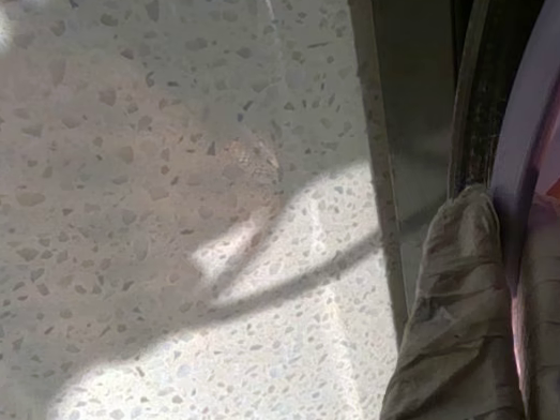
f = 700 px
depth to pixel (116,152): 7.0 inches
pixel (74,130) distance from viewpoint: 6.8 inches
distant one of pixel (338,60), pixel (505,141): pixel (338,60)
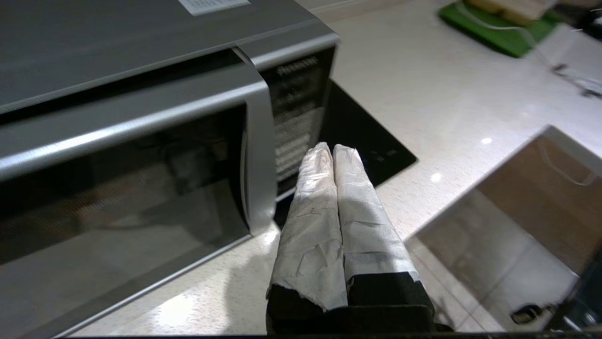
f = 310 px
depth to pixel (290,161): 16.2 inches
pixel (394,131) distance from viewpoint: 25.1 inches
distant one of pixel (370,147), pixel (121,278): pixel (370,147)
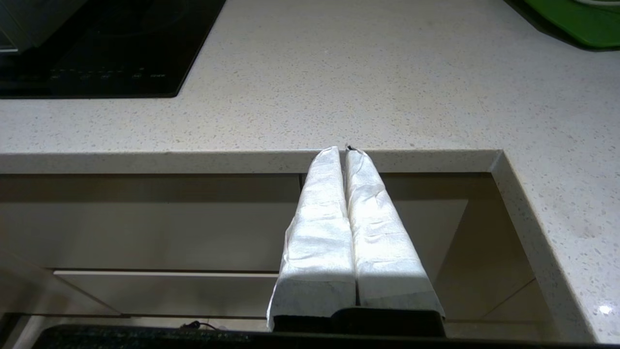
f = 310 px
depth to pixel (578,50): 17.6 inches
pixel (500,135) distance from viewpoint: 13.5 inches
distant one of pixel (440,247), pixel (241,206): pixel (440,247)
